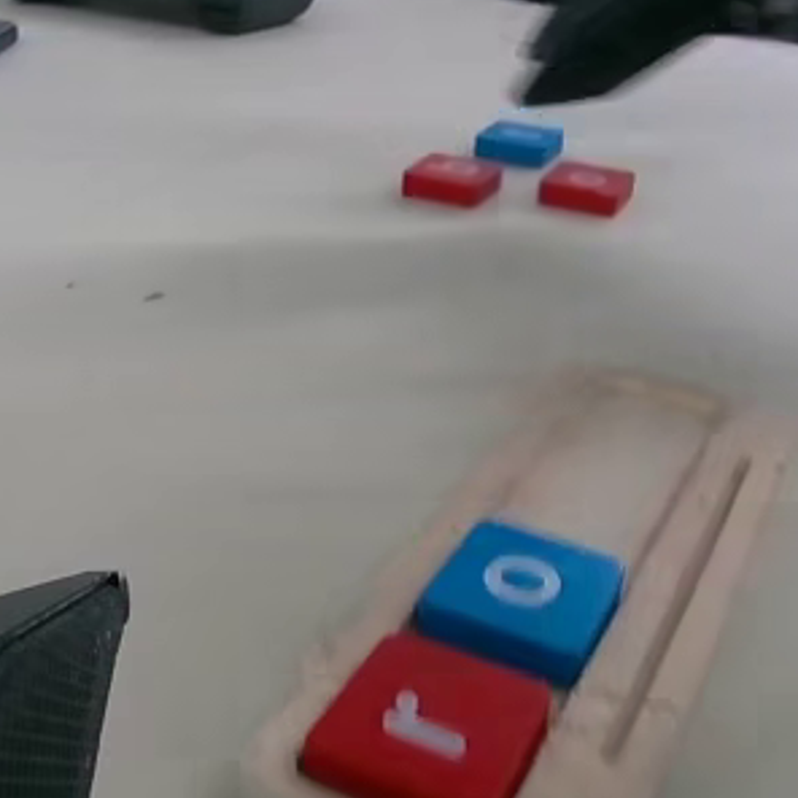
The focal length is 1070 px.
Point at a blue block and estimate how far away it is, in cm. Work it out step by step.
Location: (518, 141)
Edges: (476, 139), (562, 149)
Size in the image = √((562 − 476)² + (149 − 139)²) = 87 px
True size ≈ 3.5 cm
Depth = focal length × true size ÷ size in the image = 1070 × 3.5 ÷ 87 = 43.0 cm
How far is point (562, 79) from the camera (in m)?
0.332
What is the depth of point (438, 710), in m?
0.176
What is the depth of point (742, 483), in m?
0.253
